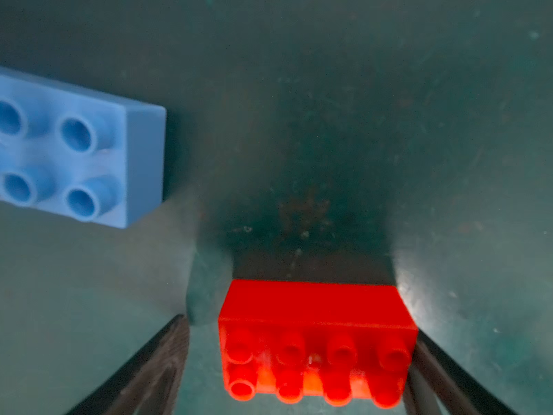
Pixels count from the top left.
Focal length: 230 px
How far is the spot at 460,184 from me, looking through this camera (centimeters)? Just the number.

7.1

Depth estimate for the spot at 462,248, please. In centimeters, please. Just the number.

7.8

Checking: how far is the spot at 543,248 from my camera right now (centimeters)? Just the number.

7.5

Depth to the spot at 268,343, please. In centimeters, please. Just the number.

7.7

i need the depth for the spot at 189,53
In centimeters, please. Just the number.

6.8

